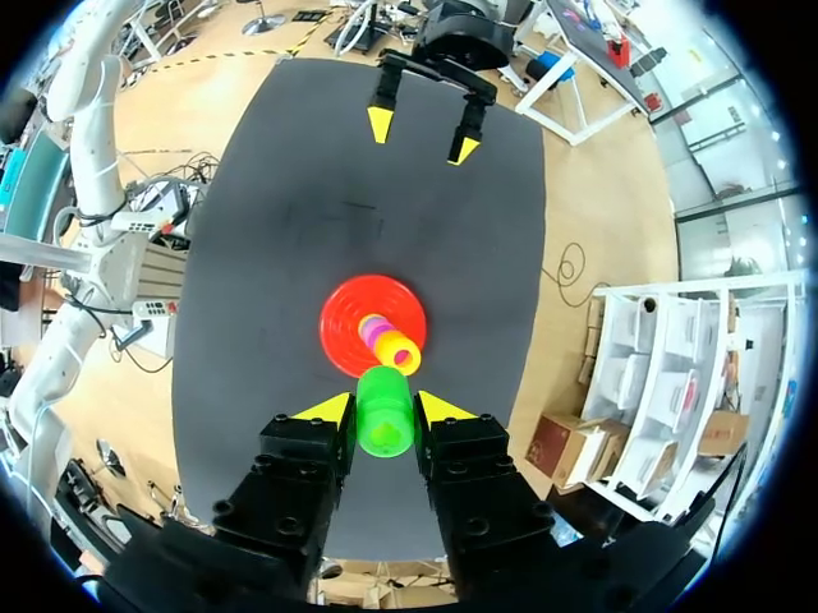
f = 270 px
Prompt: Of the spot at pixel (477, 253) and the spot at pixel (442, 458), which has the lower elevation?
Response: The spot at pixel (477, 253).

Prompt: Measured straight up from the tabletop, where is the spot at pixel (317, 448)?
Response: 36.1 centimeters.

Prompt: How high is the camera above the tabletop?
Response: 44.7 centimeters.

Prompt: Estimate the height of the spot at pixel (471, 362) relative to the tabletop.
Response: 0.0 centimeters.

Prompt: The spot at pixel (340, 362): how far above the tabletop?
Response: 2.3 centimeters.

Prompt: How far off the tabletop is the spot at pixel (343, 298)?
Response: 2.4 centimeters.

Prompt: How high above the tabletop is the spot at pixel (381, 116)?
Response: 23.4 centimeters.

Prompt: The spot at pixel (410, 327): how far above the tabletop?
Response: 2.4 centimeters.

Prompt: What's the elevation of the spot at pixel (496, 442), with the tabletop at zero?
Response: 36.9 centimeters.

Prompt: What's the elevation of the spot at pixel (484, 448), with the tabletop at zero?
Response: 36.9 centimeters.

